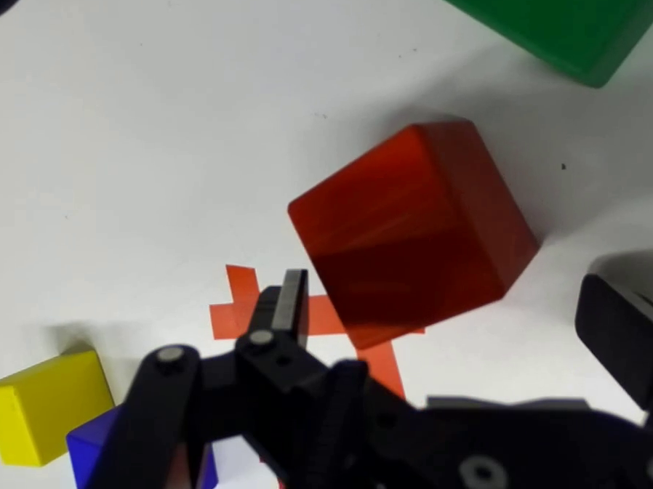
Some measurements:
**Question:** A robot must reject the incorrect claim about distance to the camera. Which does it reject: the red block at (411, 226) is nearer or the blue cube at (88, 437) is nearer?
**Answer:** the blue cube is nearer

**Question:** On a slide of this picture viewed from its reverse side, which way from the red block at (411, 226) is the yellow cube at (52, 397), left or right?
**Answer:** right

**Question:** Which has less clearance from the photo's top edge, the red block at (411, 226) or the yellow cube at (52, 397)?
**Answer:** the red block

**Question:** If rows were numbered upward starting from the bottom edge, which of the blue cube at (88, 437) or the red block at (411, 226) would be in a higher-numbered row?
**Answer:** the red block

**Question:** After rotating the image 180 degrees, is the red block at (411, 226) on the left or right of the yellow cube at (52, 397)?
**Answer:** left

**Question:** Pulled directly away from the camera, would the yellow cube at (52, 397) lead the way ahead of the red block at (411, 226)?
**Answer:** yes

